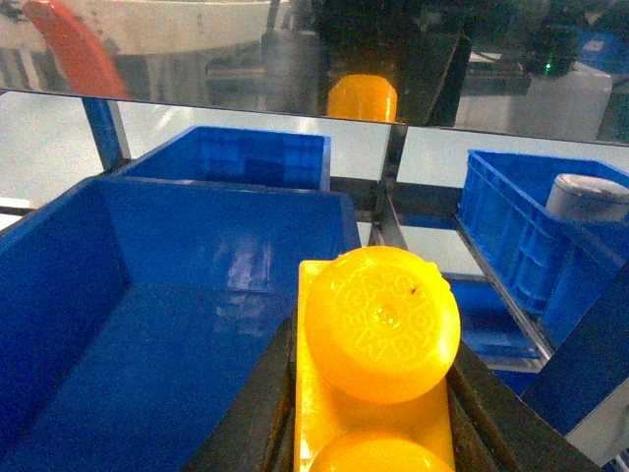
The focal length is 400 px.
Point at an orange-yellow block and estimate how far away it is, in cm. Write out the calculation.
Location: (378, 324)
Endpoints: (296, 358), (451, 362)
Span in the image = sqrt((451 - 296)**2 + (362 - 358)**2) = 155 px
Actual span ~ 2.8 cm
Depth = focal length * actual span / span in the image = 400 * 2.8 / 155 = 7.2 cm
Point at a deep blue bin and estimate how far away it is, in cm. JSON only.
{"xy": [147, 292], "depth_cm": 59.2}
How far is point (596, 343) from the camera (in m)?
0.19
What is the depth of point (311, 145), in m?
0.95
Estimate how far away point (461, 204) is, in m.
0.99
